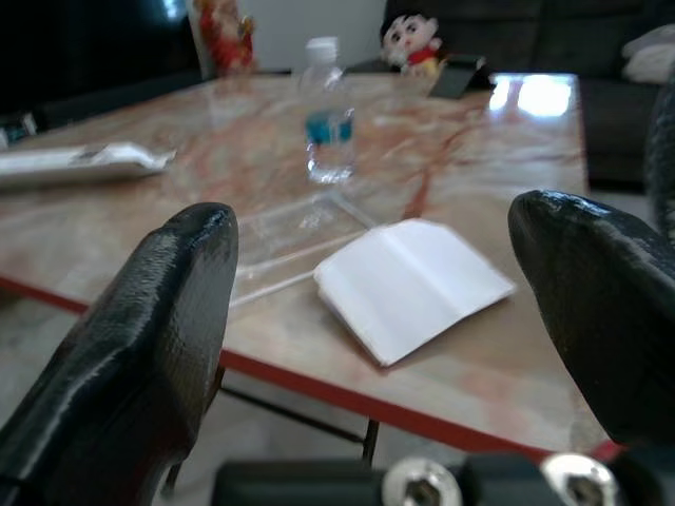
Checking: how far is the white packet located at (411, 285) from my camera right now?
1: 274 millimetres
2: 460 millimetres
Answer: 1
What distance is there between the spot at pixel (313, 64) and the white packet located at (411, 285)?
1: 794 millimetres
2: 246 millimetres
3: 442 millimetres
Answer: 2
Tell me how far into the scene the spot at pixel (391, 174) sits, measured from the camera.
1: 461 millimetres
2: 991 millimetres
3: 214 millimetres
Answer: 1
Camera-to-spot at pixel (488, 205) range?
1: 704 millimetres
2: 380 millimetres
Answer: 2
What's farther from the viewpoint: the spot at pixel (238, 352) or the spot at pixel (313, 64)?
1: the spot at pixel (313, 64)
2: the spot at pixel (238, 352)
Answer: 1
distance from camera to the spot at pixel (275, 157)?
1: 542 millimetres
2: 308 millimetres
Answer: 1
